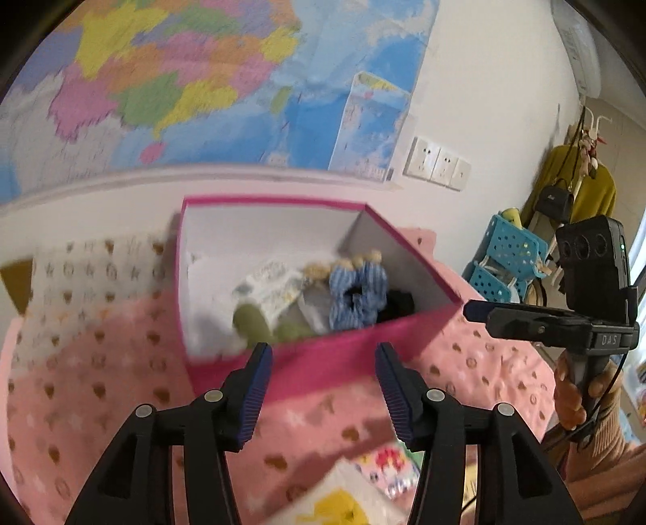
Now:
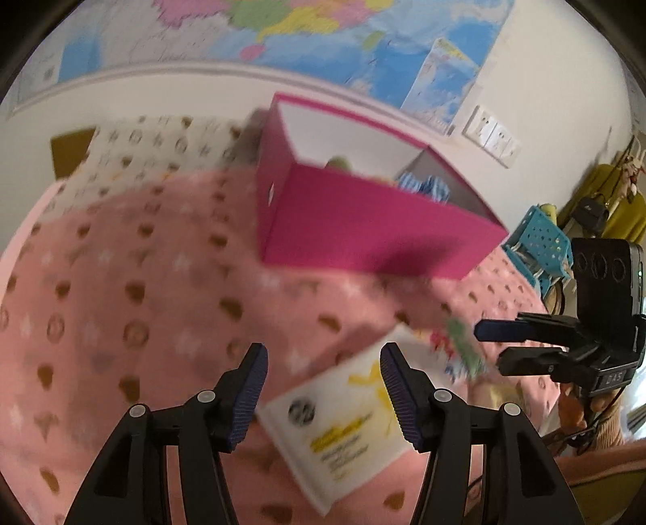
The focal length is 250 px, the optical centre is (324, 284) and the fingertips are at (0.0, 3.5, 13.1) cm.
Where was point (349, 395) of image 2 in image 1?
out of view
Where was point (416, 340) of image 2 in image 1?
[361, 466]
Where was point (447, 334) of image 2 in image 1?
[396, 447]
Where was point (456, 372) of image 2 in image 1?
[406, 483]
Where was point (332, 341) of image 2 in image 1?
[281, 479]
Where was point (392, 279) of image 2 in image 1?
[337, 393]
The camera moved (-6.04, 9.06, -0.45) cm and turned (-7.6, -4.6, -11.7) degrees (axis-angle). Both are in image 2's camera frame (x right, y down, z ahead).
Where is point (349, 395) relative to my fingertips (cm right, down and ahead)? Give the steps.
Match in image 1: out of view, so can't triangulate
Depth by eye ≈ 14.8 cm
Right of the camera ≈ 1.6 cm
Down from the camera ≈ 7.1 cm
From the fingertips = (right, down, depth) − fingertips = (1.6, 7.1, 14.8) − (0.0, 3.5, 13.1) = (1.6, 3.6, 1.7) cm
Between the fingers? no
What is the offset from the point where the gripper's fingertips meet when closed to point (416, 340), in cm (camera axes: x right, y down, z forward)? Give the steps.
Match in image 1: (361, 466)
Lens distortion: too large to triangulate
Depth by eye ≈ 18.9 cm
Right of the camera ≈ 7.5 cm
Down from the camera ≈ 4.5 cm
From the fingertips = (right, down, depth) − fingertips = (7.5, 4.5, 18.9) − (0.0, 3.5, 13.1) = (7.5, 1.0, 5.8) cm
Between the fingers? no
